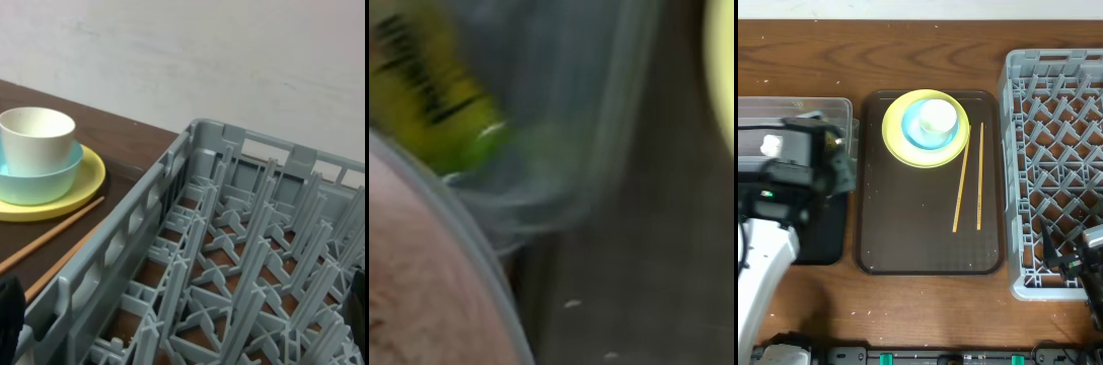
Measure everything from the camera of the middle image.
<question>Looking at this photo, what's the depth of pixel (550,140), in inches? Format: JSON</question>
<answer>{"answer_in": 9.7}</answer>
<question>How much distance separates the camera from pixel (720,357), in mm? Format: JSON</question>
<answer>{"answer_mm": 256}</answer>
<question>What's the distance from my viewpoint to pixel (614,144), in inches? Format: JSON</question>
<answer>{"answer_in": 10.1}</answer>
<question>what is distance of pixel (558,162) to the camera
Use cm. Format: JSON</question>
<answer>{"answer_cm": 24.8}</answer>
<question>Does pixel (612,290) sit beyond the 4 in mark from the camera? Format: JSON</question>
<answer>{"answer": true}</answer>
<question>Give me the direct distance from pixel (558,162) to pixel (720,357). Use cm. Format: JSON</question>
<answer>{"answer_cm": 9.6}</answer>
